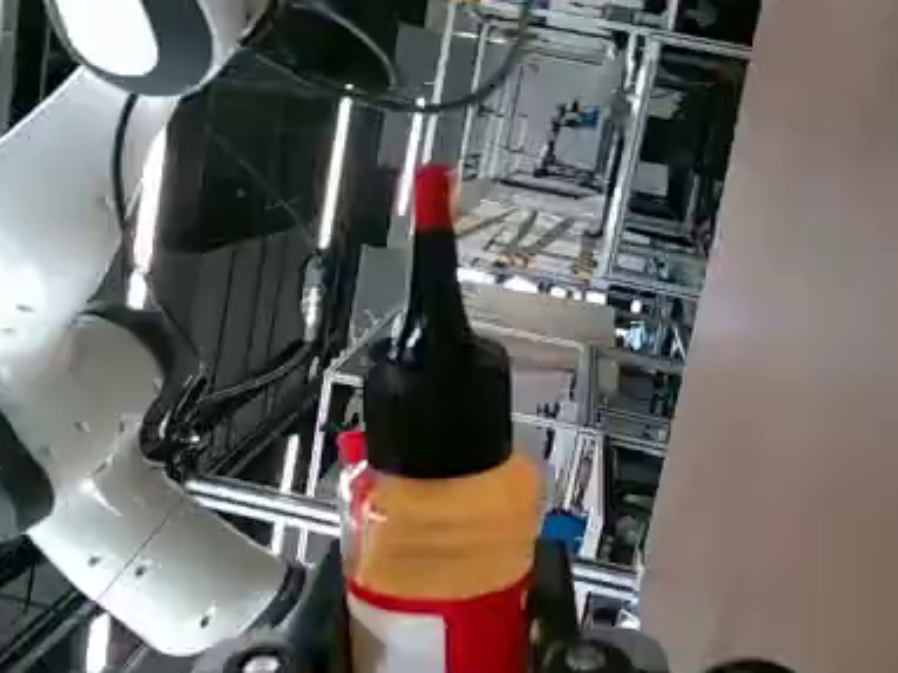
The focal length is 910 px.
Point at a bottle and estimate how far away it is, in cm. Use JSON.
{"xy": [439, 552], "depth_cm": 12.1}
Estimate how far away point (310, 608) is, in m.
0.13
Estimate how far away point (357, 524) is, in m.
0.13
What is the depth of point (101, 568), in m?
0.68
